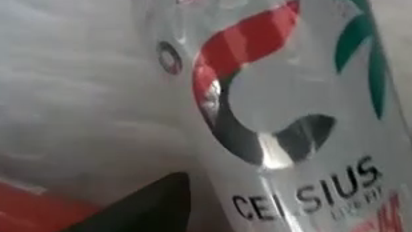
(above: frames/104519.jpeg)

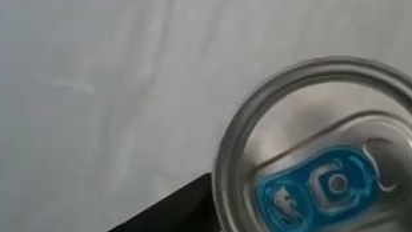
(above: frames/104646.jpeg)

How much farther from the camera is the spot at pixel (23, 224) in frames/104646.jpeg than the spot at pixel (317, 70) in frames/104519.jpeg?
16.8 cm

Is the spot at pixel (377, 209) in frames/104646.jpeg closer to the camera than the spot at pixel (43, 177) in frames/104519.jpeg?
yes

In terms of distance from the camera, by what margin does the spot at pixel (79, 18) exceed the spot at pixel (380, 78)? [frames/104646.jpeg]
15.8 cm

